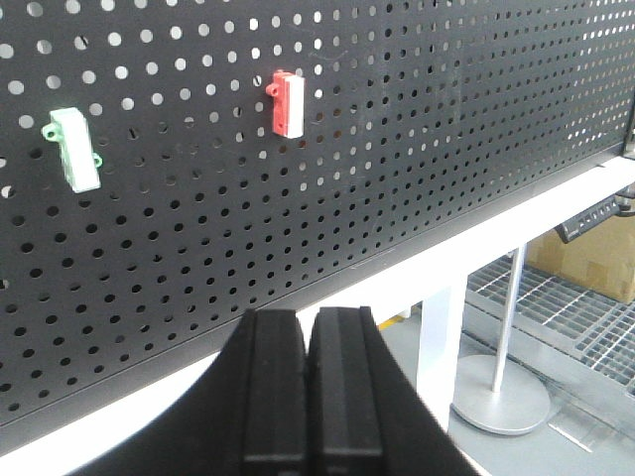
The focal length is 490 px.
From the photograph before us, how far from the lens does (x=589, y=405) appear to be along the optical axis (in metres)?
1.307

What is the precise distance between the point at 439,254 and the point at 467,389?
1.049m

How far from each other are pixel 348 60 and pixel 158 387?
0.845 feet

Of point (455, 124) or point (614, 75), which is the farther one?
point (614, 75)

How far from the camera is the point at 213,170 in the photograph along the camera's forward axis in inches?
11.77

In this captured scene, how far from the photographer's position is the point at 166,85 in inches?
10.38

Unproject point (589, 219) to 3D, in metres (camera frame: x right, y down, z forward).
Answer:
(0.350, 0.004, 0.606)

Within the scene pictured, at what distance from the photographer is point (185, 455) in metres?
0.063

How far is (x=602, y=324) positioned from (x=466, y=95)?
1236mm

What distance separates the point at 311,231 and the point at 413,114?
127mm

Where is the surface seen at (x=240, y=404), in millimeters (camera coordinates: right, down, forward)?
(-10, 29, 75)

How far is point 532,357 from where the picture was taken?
4.592ft

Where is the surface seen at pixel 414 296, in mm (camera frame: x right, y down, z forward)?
(100, 73, 447)

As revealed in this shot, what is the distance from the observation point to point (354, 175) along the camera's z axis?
375 millimetres

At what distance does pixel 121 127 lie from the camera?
25.7 centimetres

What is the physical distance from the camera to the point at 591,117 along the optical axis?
1.926 ft

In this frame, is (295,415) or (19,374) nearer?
(295,415)

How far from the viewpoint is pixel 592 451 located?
1.216 meters

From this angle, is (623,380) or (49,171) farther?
(623,380)

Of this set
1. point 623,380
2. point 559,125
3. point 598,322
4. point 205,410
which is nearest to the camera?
point 205,410

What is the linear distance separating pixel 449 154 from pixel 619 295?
125.4cm

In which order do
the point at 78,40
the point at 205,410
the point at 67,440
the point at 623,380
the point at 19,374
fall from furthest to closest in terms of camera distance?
the point at 623,380
the point at 67,440
the point at 19,374
the point at 78,40
the point at 205,410

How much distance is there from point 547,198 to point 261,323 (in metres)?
0.563
